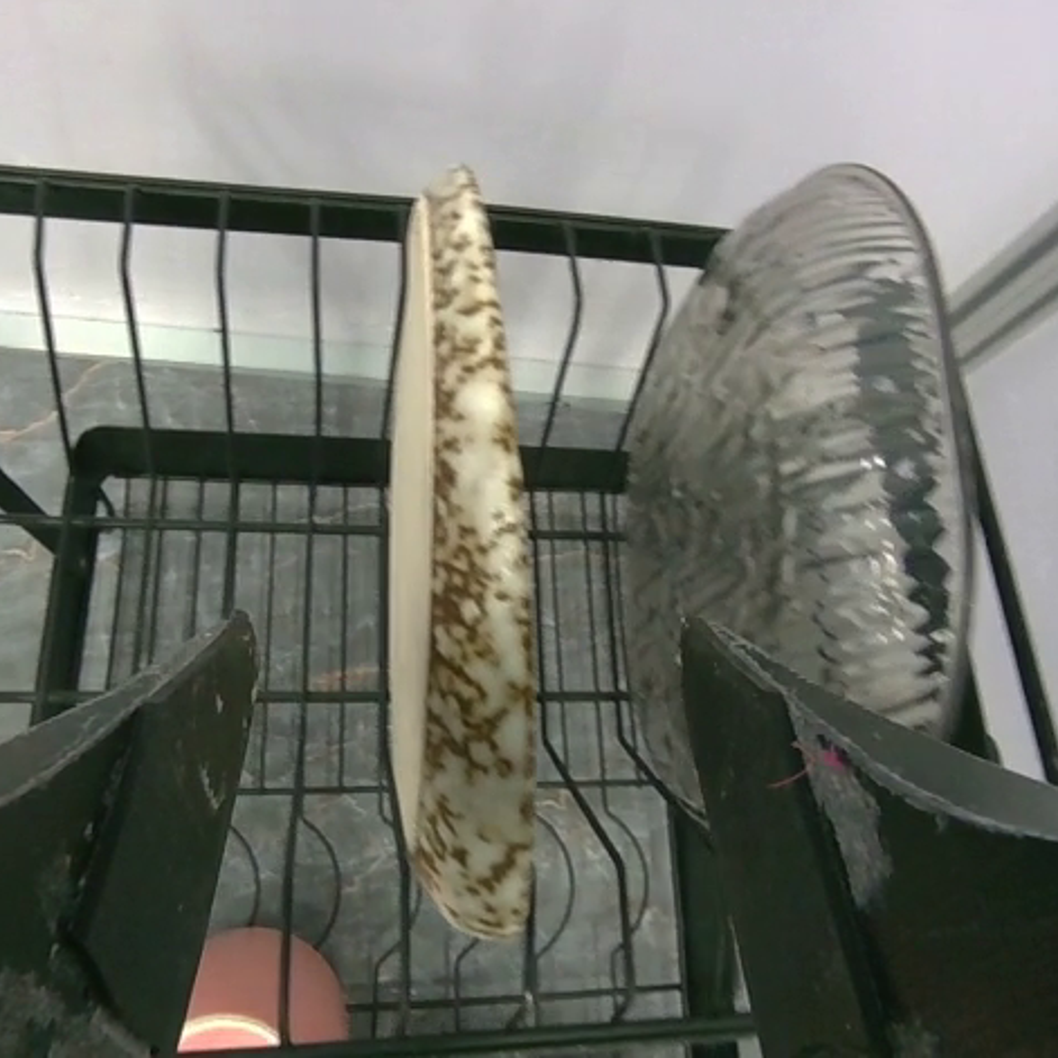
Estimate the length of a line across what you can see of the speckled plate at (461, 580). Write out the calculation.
Physical span ≈ 15.4 cm
Opposite edges: (448, 174), (469, 933)
Apparent span = √((469 - 448)² + (933 - 174)²) = 759 px
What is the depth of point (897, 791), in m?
0.078
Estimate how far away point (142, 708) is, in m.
0.103
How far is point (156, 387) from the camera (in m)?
0.473
